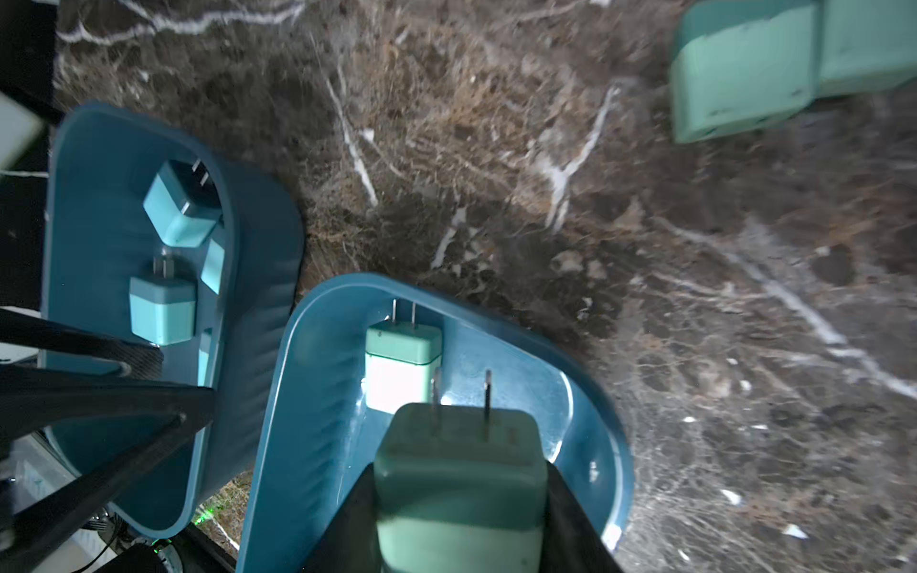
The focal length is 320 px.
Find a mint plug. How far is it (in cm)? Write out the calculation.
Location: (458, 511)
Edge pixels: (373, 471), (547, 471)
Size in pixels = 547 - 373 = 174 px
Physical size ≈ 3.9 cm
Depth = focal length · physical size / size in pixels = 320 · 3.9 / 174 = 7.2 cm
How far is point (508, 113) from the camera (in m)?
0.18
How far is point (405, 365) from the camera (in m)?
0.18
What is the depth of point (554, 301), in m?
0.18
